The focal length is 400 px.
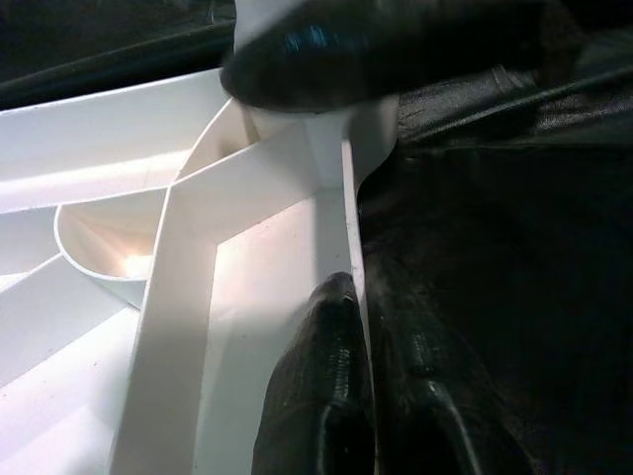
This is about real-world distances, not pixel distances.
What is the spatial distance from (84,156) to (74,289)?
9.2 centimetres

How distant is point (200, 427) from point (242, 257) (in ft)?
0.204

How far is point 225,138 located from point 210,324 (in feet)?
0.245

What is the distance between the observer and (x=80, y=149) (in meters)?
0.203

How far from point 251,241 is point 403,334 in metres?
0.103

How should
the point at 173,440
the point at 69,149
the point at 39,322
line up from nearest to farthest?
the point at 173,440, the point at 39,322, the point at 69,149

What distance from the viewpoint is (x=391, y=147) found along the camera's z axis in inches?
6.27

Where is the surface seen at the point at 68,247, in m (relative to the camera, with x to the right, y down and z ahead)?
(-0.088, 0.004, 0.140)

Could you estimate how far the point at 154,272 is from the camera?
0.122 m

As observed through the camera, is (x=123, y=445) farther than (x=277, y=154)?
No

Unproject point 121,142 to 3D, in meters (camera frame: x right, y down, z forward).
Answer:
(-0.100, -0.048, 0.201)

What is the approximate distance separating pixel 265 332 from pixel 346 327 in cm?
6.9

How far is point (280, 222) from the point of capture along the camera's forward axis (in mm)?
161

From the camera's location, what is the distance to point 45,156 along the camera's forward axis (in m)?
0.205

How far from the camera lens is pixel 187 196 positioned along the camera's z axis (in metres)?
0.143

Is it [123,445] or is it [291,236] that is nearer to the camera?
[123,445]

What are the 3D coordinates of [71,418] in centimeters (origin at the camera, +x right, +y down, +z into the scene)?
(-8.5, 6.2, 13.7)

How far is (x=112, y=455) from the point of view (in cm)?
8.0

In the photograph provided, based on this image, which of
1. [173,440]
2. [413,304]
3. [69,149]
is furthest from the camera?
[69,149]

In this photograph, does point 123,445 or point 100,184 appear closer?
point 123,445

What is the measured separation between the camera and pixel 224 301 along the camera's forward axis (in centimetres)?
14.7

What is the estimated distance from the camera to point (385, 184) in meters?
0.170

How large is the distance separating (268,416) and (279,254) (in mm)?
94
